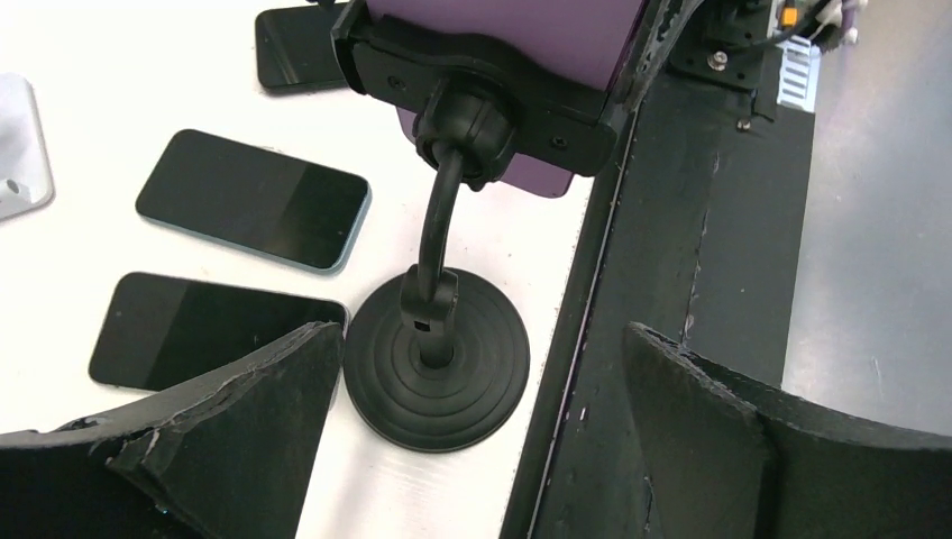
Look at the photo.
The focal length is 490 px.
Input: How far is the black phone stand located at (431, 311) from me, looking through this camera? (Unit: metres) Answer in JSON.
Output: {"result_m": 0.166}
Input: my fingertips and the purple phone, less than 0.1 meters apart? Answer in JSON.
Output: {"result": true}
Input: Where does the black phone stand sit, left or right, with respect to the gripper? Answer in JSON.
Output: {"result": "left"}
